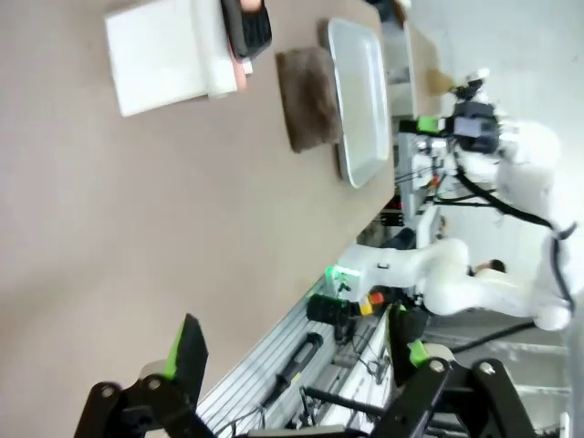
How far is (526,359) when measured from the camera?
9.620 ft

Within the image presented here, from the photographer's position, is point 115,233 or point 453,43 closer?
point 115,233

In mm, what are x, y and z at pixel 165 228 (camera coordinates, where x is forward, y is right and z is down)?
(325, -138, -8)

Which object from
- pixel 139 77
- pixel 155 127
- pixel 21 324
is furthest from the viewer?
pixel 155 127

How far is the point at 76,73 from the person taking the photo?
0.703 ft

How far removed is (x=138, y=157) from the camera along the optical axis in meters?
0.29

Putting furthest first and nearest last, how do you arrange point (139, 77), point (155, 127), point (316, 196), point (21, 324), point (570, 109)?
point (570, 109) → point (316, 196) → point (155, 127) → point (139, 77) → point (21, 324)

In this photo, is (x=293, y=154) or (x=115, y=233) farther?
(x=293, y=154)

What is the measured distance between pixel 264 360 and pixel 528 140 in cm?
72.6

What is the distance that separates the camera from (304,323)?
0.90m

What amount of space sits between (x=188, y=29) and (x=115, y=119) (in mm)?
105

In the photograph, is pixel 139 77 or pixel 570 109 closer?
pixel 139 77

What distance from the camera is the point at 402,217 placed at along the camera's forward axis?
6.812 ft

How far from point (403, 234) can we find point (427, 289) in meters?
1.71

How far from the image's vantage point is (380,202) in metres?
0.93

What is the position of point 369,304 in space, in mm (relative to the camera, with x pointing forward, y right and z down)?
(1146, 255, 245)

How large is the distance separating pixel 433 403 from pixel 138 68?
1.045ft

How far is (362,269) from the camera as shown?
972mm

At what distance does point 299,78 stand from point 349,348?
3.017 ft

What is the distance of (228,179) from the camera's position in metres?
0.40

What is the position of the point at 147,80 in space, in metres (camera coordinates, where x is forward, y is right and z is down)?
(0.254, -0.136, -0.140)

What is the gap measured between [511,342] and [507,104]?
278.8cm

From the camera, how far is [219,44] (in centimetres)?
23.8
